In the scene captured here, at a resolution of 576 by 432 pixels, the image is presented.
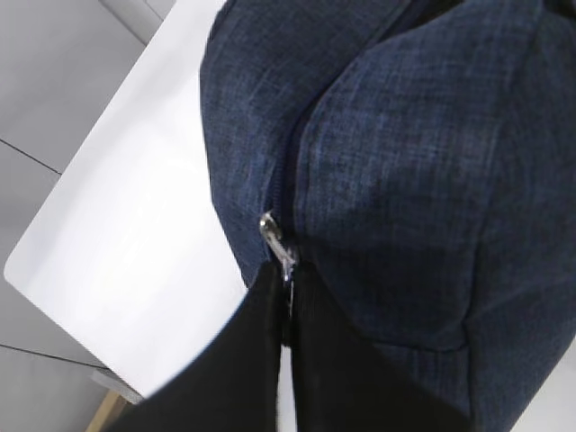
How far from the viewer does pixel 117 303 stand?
1.651ft

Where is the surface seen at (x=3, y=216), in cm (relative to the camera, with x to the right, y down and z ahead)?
(-51.4, 3.0, 79.9)

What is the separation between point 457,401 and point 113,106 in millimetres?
711

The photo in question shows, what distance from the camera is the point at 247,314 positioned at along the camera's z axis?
89 mm

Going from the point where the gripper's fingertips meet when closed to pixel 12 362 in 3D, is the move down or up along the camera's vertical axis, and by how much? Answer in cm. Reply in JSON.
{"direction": "down", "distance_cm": 31.1}

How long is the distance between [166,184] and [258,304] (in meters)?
0.48

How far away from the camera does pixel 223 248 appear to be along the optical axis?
1.476 feet

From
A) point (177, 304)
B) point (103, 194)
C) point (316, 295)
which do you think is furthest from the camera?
point (103, 194)

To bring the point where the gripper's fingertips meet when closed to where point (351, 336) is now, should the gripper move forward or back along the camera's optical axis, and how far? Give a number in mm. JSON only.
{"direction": "back", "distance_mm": 39}

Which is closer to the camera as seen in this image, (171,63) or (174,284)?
(174,284)

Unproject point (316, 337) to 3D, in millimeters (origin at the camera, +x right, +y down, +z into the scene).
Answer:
(5, 25, 81)

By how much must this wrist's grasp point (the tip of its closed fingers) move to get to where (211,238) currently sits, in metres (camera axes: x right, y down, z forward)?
(-0.081, 0.015, 0.344)

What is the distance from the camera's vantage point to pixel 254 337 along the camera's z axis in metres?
0.08

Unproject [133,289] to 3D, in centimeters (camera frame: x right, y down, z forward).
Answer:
(-17.6, 10.1, 50.0)

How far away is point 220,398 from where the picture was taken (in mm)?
62

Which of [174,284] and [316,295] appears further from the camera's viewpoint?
[174,284]

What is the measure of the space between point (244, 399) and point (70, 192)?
684 millimetres

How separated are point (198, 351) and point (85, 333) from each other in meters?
0.18

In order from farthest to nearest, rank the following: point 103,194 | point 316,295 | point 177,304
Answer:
point 103,194 → point 177,304 → point 316,295

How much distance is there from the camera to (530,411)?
25.7 cm

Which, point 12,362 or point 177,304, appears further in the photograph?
point 12,362

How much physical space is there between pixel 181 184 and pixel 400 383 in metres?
0.49

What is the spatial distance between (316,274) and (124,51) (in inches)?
45.68

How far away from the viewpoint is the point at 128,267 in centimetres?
51.9

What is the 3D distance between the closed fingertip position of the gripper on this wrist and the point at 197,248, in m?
0.36

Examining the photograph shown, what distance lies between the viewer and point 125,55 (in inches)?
43.95

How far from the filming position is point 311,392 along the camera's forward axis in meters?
0.07
